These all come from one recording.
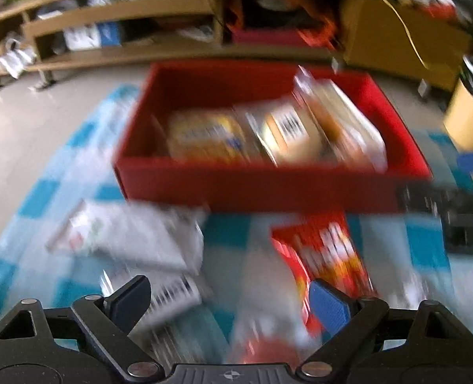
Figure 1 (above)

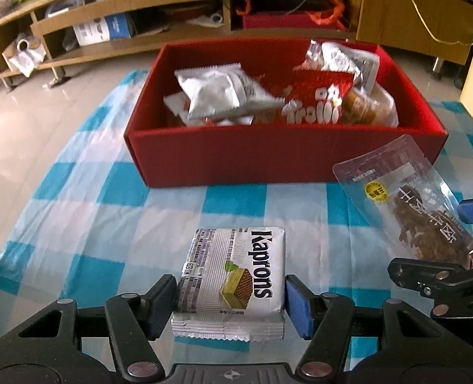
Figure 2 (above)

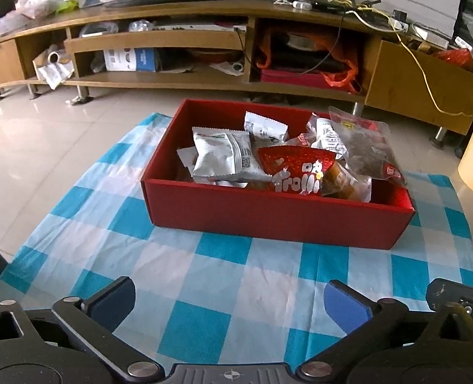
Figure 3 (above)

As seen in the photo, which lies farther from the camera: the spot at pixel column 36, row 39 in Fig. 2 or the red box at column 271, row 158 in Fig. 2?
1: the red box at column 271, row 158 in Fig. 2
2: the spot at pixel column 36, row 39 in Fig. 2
2: the spot at pixel column 36, row 39 in Fig. 2
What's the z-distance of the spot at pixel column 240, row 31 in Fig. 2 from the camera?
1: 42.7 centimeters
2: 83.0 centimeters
2: 83.0 centimeters
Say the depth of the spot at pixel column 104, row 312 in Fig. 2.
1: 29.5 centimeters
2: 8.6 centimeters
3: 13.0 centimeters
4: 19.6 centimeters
2: 8.6 centimeters
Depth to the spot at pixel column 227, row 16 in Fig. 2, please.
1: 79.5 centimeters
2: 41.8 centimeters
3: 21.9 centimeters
1: 79.5 centimeters
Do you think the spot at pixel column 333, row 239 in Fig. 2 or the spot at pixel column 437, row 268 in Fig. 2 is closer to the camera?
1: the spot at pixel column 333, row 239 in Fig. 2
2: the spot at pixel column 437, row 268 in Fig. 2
2: the spot at pixel column 437, row 268 in Fig. 2
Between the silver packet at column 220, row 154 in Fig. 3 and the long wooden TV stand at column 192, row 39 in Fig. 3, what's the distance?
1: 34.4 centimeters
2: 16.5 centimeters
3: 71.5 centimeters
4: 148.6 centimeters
3: 71.5 centimeters
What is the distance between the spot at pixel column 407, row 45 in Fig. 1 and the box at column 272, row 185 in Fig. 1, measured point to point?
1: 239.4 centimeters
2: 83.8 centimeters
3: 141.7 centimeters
2: 83.8 centimeters
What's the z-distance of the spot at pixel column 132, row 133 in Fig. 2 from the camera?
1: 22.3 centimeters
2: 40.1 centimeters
1: 22.3 centimeters
